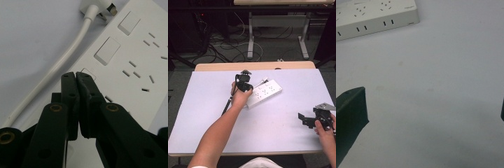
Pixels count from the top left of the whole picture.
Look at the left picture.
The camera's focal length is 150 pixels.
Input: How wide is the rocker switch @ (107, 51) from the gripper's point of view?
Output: Something like 1.4 centimeters.
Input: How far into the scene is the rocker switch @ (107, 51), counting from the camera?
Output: The rocker switch @ (107, 51) sits about 14.1 centimeters away.
